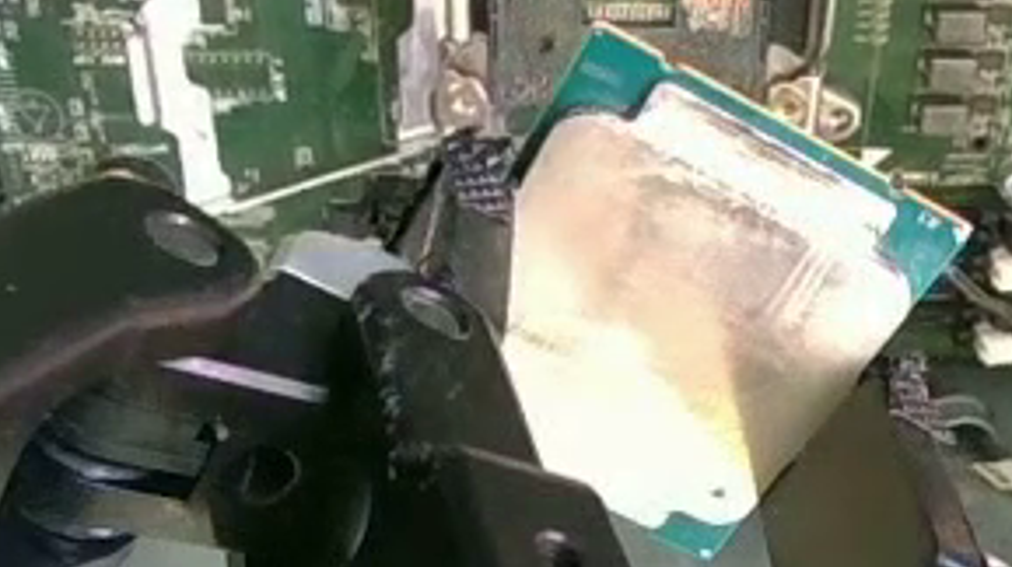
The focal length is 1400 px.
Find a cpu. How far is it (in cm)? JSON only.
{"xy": [740, 292], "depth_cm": 14.3}
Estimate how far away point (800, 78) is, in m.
0.295
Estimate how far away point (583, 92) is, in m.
0.134
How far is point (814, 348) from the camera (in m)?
0.147
